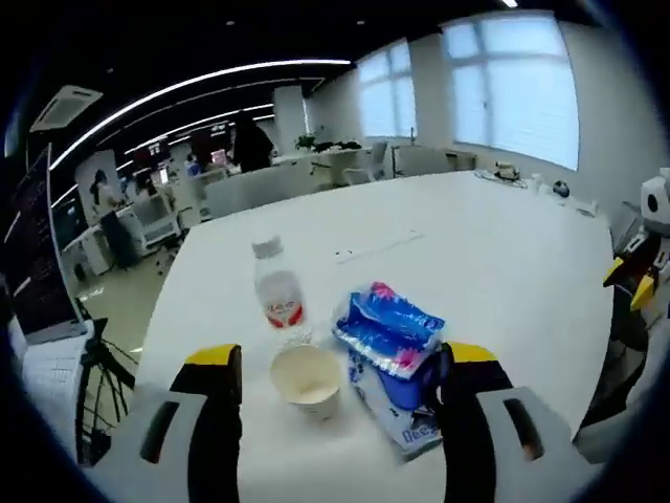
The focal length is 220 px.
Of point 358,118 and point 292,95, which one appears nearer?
point 358,118

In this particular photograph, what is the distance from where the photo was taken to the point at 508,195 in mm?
884

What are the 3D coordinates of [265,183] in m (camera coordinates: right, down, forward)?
(-0.382, -0.327, 1.035)

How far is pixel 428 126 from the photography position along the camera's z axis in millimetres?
2679

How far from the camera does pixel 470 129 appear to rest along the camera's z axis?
6.921ft

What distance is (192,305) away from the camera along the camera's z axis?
390mm

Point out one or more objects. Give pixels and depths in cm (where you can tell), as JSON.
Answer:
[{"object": "blue snack bag", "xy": [388, 331], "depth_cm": 26.8}, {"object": "paper cup", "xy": [307, 378], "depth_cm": 22.6}, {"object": "white table", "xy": [470, 252], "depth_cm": 48.2}, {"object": "white packet", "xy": [403, 424], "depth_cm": 17.4}, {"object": "clear bottle", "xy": [277, 288]}]

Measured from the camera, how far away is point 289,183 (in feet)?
3.596

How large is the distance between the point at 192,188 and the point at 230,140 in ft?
3.751

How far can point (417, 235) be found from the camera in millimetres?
581

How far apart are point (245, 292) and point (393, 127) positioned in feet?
12.662

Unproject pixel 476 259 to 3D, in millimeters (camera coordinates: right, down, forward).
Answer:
(320, 24, 452)

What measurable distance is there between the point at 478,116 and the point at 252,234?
108.90 inches

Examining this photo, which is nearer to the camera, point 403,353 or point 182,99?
point 403,353

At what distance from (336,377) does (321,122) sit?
21.697 ft

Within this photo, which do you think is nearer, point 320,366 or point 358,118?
point 320,366

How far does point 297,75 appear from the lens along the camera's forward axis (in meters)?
4.087

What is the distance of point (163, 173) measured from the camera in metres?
2.414
